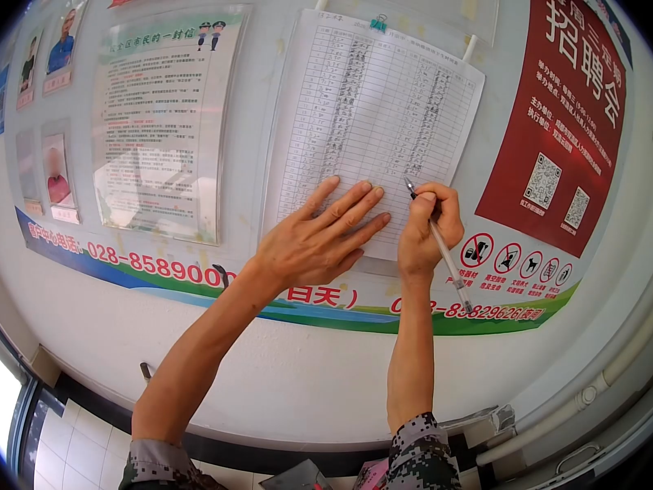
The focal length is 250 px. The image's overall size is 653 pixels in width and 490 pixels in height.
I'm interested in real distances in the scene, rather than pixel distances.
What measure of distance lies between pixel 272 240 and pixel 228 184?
86 mm

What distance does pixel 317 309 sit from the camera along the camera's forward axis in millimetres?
385

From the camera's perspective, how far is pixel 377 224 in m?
0.288

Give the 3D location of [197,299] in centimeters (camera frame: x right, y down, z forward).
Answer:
(-21.6, 9.2, 37.3)

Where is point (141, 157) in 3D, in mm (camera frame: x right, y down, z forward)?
(-227, -109, 232)

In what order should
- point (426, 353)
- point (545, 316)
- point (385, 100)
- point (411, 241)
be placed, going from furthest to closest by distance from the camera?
point (545, 316), point (426, 353), point (411, 241), point (385, 100)

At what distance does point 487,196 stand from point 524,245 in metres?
0.145

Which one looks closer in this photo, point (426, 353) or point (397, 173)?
point (397, 173)

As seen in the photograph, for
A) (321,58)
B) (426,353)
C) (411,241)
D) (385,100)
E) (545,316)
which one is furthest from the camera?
(545,316)

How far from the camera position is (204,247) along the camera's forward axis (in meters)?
0.316

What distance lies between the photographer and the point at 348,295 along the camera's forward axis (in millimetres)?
372

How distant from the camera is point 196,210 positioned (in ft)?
0.915

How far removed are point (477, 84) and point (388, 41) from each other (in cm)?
11.4

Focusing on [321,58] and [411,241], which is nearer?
[321,58]

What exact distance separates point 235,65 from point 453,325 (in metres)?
0.534

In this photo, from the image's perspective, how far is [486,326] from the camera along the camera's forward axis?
44.8 cm

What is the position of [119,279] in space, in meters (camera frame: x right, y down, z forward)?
(-0.385, 0.063, 0.344)

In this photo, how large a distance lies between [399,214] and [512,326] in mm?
474

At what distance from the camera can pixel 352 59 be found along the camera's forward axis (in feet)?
0.637

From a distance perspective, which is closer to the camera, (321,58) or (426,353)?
(321,58)

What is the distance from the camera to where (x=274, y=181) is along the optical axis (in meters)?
0.266

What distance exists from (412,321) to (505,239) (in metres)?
0.210

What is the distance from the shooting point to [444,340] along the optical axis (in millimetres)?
684
